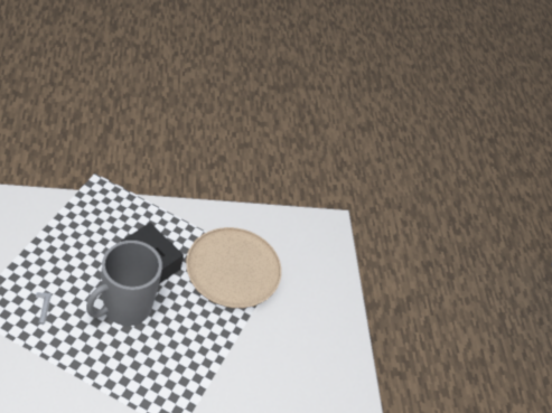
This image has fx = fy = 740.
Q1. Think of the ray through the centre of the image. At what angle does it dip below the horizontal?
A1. 49 degrees

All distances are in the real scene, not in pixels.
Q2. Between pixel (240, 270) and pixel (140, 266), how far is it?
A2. 174 mm

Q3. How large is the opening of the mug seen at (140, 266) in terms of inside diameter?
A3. 74 mm

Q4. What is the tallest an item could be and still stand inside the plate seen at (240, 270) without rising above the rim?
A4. 9 mm

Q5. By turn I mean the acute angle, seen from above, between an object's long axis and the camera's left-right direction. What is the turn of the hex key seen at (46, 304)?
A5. 89 degrees

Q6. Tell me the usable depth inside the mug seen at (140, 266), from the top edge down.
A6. 108 mm

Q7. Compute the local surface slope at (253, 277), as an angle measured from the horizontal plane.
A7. 0 degrees

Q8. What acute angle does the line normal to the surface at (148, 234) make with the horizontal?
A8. 90 degrees

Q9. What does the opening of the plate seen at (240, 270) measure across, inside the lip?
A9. 149 mm

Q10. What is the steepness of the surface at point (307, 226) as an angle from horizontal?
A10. 0 degrees

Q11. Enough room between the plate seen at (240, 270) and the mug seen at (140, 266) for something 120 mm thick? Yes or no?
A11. no

